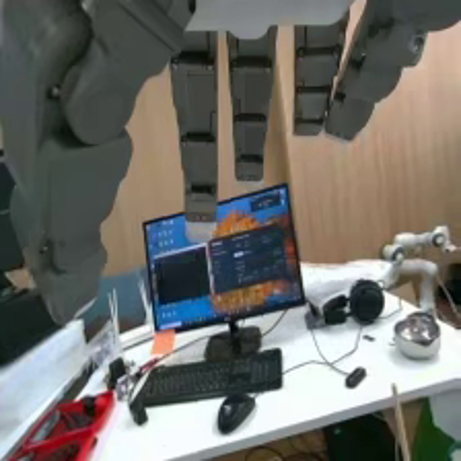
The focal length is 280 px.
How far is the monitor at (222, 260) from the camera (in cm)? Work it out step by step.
Real size ~ 53.2 cm
Opposite edges: (149, 271), (296, 249)
Size in pixels = sqrt((296 - 149)**2 + (271 - 249)**2) = 149 px
Depth = focal length * real size / size in pixels = 280 * 53.2 / 149 = 100.0 cm
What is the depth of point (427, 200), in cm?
265.6
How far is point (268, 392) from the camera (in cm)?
74.7
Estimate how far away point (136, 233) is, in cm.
273.1
